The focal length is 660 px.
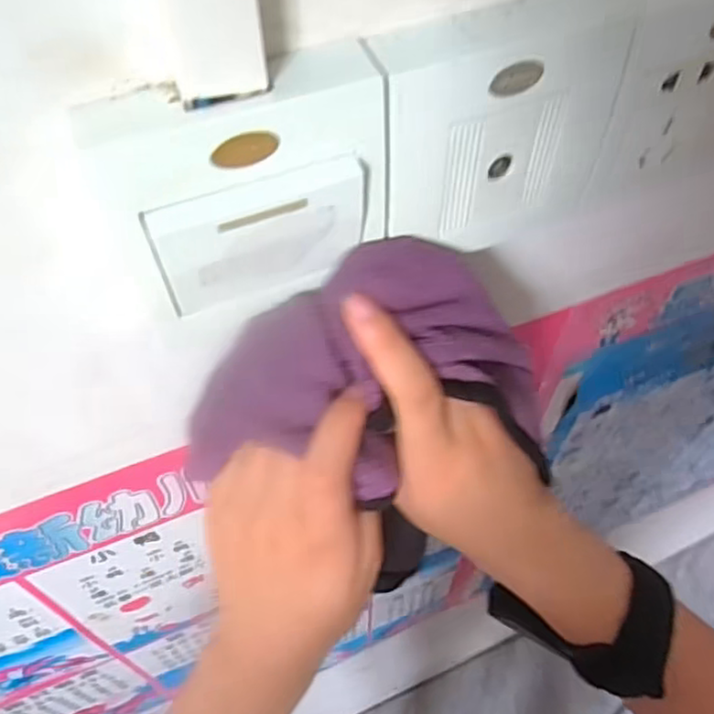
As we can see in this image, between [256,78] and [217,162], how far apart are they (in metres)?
0.025

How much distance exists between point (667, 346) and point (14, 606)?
462 millimetres

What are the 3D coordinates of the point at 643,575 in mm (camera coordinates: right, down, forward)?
(141, 107, 322)

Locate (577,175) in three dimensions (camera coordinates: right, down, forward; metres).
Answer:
(0.086, -0.071, 0.255)

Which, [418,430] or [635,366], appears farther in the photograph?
[635,366]

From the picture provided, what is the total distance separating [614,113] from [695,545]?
147.4 cm

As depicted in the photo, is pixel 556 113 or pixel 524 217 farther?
pixel 524 217

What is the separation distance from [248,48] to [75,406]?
0.555 feet

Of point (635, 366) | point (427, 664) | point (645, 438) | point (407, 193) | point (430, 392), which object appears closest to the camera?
point (407, 193)

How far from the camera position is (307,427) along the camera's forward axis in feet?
0.783

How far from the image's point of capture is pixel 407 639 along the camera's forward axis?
1.299 metres

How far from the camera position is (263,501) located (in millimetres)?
261

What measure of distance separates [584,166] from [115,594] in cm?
37.7

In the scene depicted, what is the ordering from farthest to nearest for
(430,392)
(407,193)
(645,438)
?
(645,438) > (430,392) > (407,193)

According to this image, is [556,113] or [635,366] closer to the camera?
[556,113]

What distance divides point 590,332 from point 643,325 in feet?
0.154

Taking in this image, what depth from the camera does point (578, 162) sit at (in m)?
0.248

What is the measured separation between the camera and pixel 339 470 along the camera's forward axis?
23.6 centimetres

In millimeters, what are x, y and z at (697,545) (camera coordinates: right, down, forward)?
(758, 418, 1452)

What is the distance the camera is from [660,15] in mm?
212

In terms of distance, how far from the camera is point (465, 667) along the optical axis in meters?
1.298

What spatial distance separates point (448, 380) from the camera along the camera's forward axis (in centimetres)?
25.0

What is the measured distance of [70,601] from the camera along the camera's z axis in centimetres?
40.9
